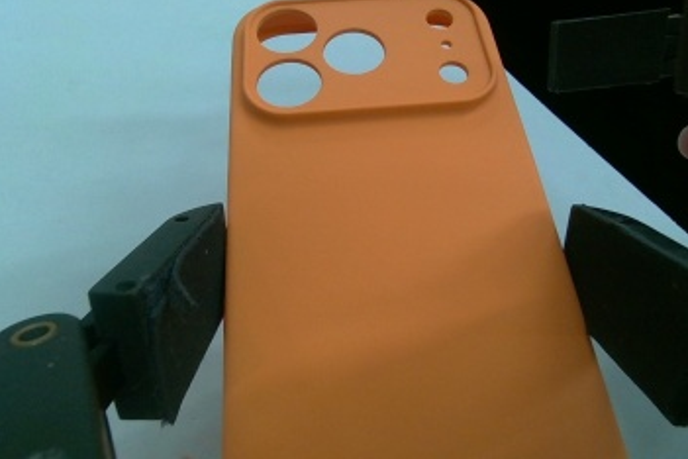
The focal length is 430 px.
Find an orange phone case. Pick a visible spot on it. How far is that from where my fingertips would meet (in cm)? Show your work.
Where the fingertips would meet: pixel (389, 248), depth ≈ 11.2 cm
Orange phone case: pixel (410, 352), depth ≈ 7.6 cm
Ahead = object depth − fingertip depth = 7.6 − 11.2 = -3.6 cm
Right of the fingertips ≈ 0.0 cm
Down from the fingertips ≈ 1.7 cm
Distance = √(ahead² + right² + down²) = √((-3.6)² + 0.0² + 1.7²) = 4.0 cm
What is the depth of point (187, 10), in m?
0.283
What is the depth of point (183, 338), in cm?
7.2
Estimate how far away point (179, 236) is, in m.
0.076
